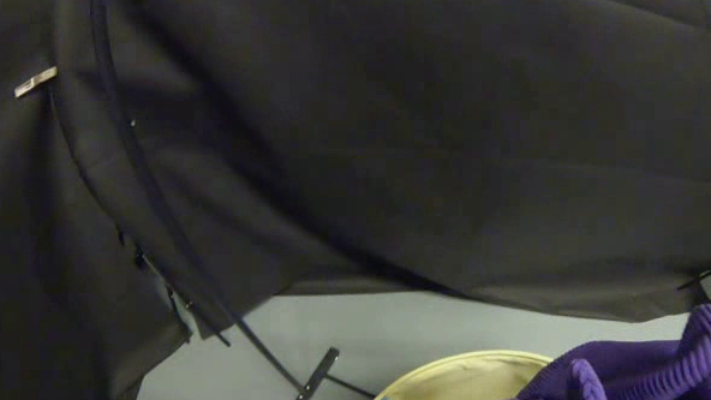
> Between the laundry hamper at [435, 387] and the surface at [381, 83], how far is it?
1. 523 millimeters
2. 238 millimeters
1.
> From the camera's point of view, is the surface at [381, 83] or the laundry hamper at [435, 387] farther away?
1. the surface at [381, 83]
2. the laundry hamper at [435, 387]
1.
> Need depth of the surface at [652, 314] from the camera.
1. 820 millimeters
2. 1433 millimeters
1.
